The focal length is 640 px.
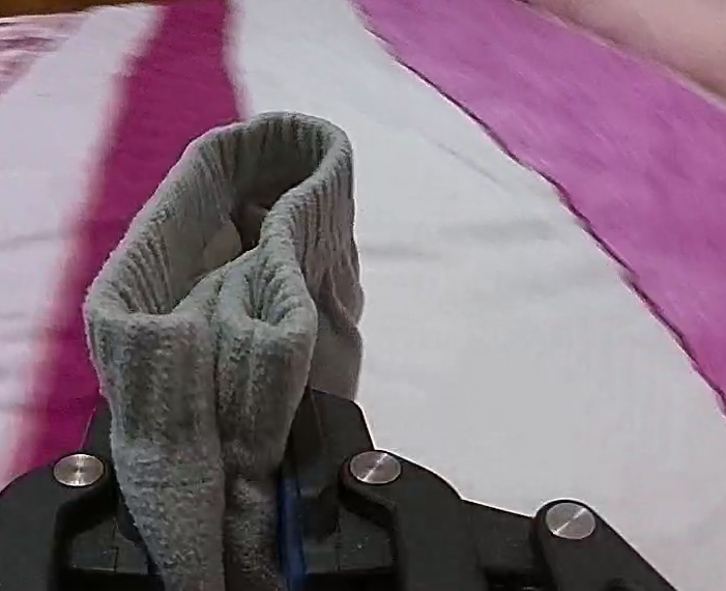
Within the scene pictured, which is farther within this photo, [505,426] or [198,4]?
[198,4]

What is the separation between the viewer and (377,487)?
0.271 ft

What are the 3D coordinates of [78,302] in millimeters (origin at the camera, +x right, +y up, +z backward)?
(-219, -10, -461)

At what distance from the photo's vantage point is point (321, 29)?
1.129 m

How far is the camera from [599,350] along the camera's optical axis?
450 millimetres

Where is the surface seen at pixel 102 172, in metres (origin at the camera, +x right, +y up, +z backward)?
(-0.278, 0.128, -0.632)

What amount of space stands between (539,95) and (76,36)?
2.949ft

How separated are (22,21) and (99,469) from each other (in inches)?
61.52

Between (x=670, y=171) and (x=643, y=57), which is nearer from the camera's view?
(x=670, y=171)

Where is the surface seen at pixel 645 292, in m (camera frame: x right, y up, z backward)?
(0.240, -0.006, -0.503)

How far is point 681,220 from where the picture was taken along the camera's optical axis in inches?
23.30

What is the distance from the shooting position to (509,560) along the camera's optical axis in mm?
76

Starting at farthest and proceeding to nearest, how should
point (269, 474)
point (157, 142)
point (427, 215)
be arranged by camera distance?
1. point (157, 142)
2. point (427, 215)
3. point (269, 474)

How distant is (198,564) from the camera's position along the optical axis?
7.9cm

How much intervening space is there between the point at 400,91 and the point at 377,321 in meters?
0.488

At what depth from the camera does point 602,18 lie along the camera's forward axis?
3.667ft

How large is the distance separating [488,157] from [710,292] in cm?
29.9

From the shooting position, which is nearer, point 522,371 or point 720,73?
point 522,371

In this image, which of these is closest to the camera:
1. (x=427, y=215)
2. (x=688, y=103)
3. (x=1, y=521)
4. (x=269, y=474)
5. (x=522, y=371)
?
(x=1, y=521)

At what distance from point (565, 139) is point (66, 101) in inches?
26.75

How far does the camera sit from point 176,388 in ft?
0.261

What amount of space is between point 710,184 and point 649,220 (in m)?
0.139

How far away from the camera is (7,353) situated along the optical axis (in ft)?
1.335
